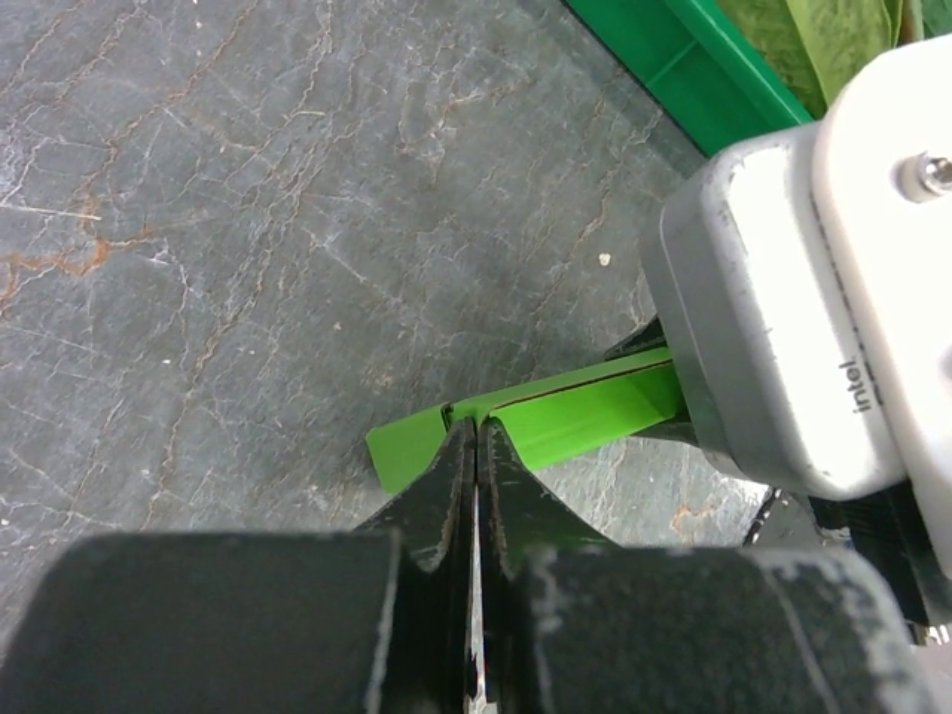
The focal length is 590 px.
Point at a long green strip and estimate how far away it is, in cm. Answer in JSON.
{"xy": [567, 415], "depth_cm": 17.2}
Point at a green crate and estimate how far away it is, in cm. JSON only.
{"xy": [682, 48], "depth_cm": 27.9}
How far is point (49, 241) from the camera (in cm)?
20.2
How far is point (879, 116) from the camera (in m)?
0.06
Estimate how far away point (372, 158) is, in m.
0.25
